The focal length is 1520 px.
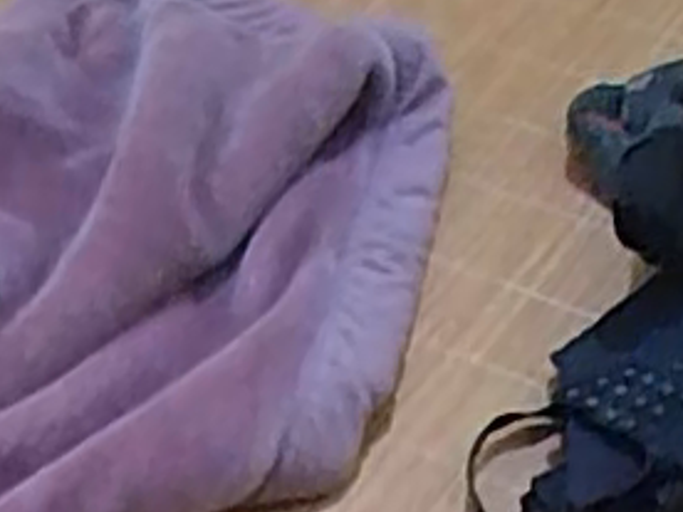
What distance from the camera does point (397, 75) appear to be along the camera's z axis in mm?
845

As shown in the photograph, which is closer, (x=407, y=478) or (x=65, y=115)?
(x=407, y=478)

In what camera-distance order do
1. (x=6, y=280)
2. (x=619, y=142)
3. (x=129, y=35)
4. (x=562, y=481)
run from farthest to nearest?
(x=129, y=35) → (x=619, y=142) → (x=6, y=280) → (x=562, y=481)

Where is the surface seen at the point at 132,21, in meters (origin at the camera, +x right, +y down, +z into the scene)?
(-0.130, -0.148, 0.975)

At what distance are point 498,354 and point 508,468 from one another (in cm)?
8.4

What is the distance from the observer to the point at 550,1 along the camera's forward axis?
3.290 ft

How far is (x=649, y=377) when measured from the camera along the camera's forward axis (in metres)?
0.681

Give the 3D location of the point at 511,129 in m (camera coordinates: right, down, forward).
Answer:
(0.100, -0.075, 0.897)

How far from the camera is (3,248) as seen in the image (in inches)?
28.87

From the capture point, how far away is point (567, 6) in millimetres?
999

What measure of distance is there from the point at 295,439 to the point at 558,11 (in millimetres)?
443

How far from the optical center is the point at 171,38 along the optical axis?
2.945ft

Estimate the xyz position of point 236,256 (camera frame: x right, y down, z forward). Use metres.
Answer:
(-0.052, 0.000, 0.766)

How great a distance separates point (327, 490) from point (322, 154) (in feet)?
0.727

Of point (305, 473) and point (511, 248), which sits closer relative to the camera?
point (305, 473)

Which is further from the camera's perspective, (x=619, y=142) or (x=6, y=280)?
(x=619, y=142)

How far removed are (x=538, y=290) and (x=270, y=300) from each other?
14.2 centimetres

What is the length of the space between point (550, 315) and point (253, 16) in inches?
11.73

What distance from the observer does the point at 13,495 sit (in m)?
0.631

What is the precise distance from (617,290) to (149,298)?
0.232 m

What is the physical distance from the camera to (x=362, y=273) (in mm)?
771

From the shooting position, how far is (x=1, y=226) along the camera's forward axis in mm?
748

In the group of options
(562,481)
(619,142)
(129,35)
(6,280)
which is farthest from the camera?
(129,35)
